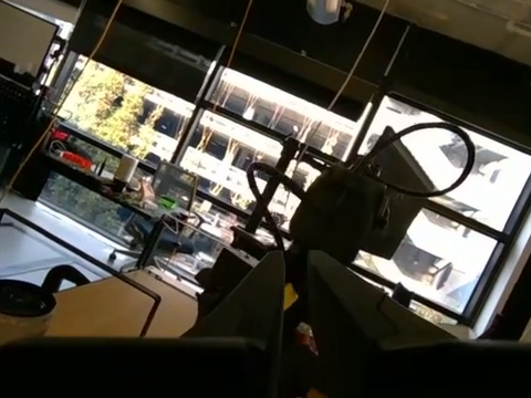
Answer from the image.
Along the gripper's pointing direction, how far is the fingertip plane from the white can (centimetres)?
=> 12.2
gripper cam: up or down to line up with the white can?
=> down
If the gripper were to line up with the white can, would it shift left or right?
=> left
